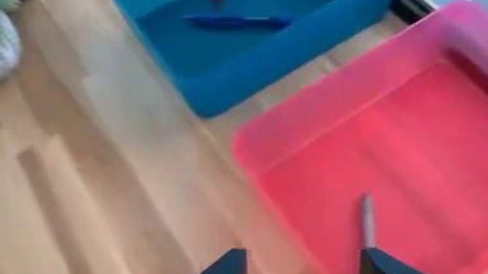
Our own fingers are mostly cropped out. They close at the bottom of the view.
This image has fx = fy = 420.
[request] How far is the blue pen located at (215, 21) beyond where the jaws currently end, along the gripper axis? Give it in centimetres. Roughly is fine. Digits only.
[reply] 39
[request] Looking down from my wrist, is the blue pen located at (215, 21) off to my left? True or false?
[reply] True
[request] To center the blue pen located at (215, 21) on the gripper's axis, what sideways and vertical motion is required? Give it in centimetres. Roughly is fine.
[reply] 7 left / 7 up
